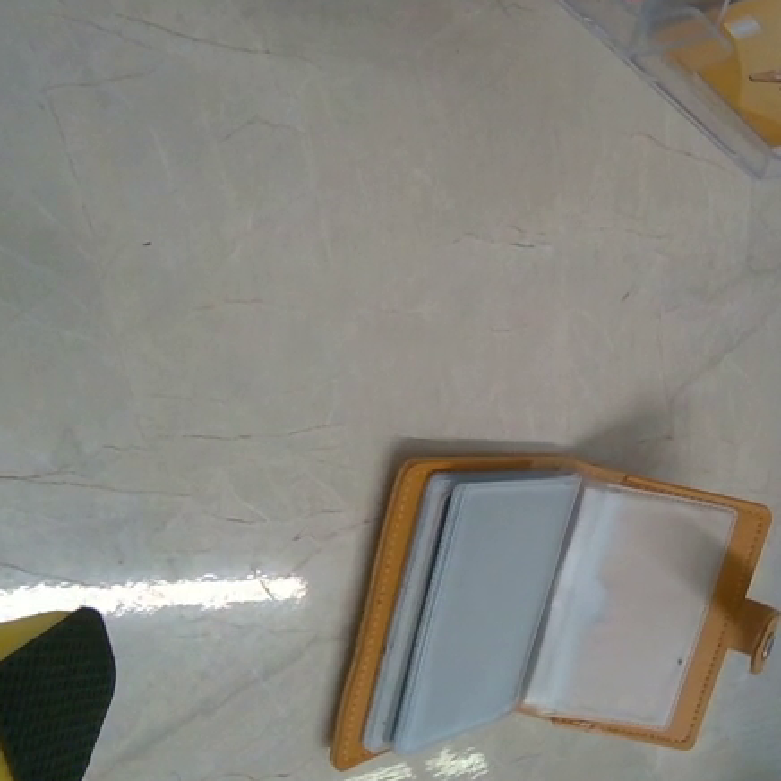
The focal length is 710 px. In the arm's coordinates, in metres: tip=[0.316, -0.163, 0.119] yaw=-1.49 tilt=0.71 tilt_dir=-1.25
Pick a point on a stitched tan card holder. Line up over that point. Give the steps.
Stitched tan card holder: at (735, 622)
Spot straight below the gripper: (179, 436)
Offset right in the image ≈ 0.178 m
Offset up in the image ≈ -0.106 m
Image right, in the arm's axes = (cos(yaw), sin(yaw)) = (cos(-1.49), sin(-1.49)) = (0.081, -0.997)
Image up, in the arm's axes = (-sin(yaw), cos(yaw)) = (0.997, 0.081)
Move = offset right · image right + offset up · image up = 0.178 · (0.081, -0.997) + (-0.106) · (0.997, 0.081) = (-0.091, -0.186) m
Target = tip + move = (0.316, -0.163) + (-0.091, -0.186) = (0.225, -0.349) m
Distance to move = √((-0.091)² + (-0.186)²) = 0.207 m
Lined up before moving (within 0.02 m)? 0.207 ≥ 0.02, so no
